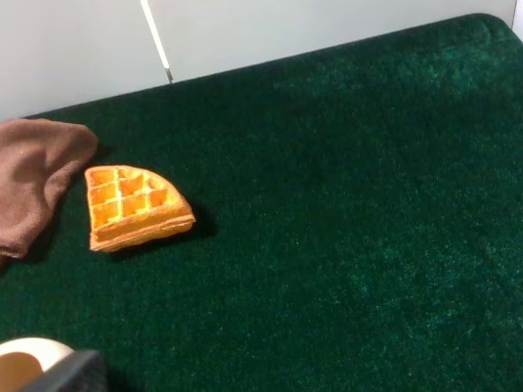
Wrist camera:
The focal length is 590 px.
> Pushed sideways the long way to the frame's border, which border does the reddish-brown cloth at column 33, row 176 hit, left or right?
right
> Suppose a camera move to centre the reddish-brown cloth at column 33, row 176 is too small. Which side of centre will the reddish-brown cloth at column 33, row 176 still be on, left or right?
left
